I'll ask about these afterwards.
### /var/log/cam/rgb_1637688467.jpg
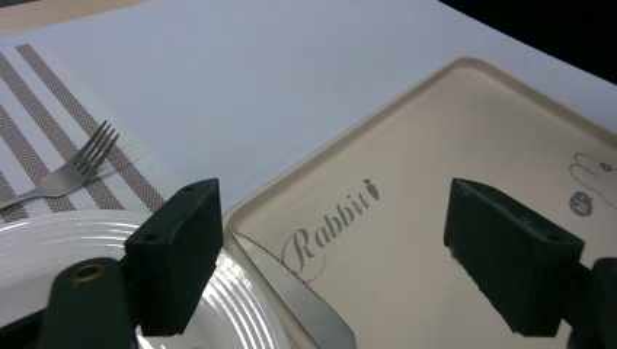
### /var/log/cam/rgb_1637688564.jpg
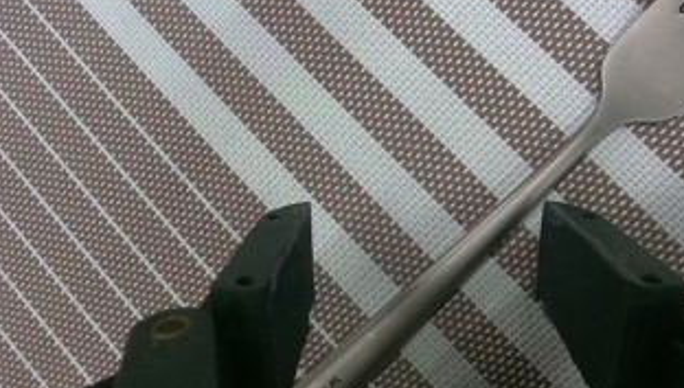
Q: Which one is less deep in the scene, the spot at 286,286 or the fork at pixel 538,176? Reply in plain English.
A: Should be the spot at 286,286.
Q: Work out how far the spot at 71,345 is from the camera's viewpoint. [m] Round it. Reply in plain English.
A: I'd estimate 0.15 m.
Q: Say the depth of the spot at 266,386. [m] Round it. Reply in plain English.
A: The spot at 266,386 sits about 0.07 m away.
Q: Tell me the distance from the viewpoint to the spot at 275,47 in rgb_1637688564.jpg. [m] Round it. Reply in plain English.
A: 0.13 m.
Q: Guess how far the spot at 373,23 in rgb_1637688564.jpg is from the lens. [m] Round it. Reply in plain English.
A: I'd estimate 0.13 m.
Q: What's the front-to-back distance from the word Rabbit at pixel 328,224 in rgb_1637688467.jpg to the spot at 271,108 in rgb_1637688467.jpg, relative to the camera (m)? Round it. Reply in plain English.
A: Estimated 0.07 m.
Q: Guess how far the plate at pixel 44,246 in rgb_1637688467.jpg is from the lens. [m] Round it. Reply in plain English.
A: Looks like 0.16 m.
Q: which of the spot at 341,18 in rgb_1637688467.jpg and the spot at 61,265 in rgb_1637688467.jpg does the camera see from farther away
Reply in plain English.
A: The spot at 341,18 in rgb_1637688467.jpg lies farther out.
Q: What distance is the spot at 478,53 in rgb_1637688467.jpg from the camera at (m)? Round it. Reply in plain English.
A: I'd estimate 0.42 m.
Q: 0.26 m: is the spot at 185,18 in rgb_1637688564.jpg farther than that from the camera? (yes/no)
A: no
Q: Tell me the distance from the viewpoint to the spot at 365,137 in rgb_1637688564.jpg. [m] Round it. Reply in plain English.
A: 0.13 m, roughly.
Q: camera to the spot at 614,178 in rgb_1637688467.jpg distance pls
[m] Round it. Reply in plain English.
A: Roughly 0.30 m.
